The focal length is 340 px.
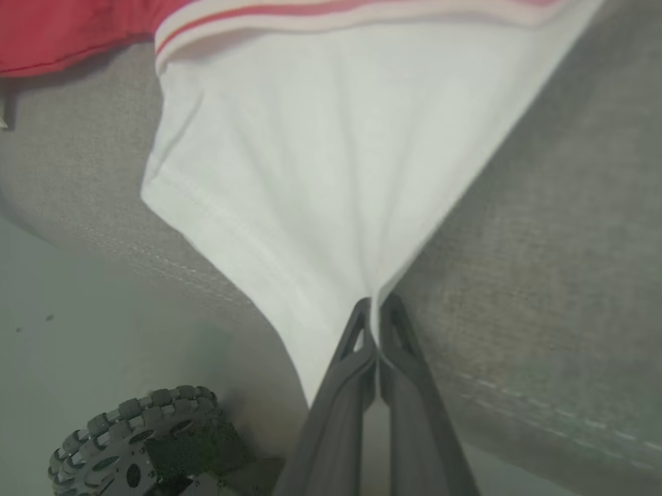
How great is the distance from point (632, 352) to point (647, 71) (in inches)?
2.29

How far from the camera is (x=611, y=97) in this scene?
0.06m

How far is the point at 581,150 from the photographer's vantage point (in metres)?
0.07

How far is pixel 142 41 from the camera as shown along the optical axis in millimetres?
157

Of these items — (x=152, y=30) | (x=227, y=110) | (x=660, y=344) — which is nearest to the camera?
(x=660, y=344)

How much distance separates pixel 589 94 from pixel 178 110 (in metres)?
0.12

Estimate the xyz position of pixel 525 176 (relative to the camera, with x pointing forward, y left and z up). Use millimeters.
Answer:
(71, -43, 16)

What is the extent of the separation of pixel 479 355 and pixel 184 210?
0.10 metres

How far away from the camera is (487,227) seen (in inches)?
2.99

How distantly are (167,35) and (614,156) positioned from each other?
5.26 inches

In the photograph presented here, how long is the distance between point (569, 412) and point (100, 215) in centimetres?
20.6

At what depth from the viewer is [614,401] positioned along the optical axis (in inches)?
2.63

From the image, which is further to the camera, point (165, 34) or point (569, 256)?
point (165, 34)

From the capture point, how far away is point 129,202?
6.43 inches

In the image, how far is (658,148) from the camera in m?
0.06

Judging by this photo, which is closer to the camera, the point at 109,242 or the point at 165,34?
the point at 165,34

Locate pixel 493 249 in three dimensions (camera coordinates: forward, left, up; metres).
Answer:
(0.075, -0.038, 0.000)

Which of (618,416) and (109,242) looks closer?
(618,416)

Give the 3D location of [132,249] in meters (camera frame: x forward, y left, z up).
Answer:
(0.170, 0.092, -0.001)

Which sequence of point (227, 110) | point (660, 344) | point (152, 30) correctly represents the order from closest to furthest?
point (660, 344)
point (227, 110)
point (152, 30)

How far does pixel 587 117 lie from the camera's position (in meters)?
0.07

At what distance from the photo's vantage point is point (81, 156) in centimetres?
18.7

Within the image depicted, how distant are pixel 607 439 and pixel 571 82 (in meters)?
0.08
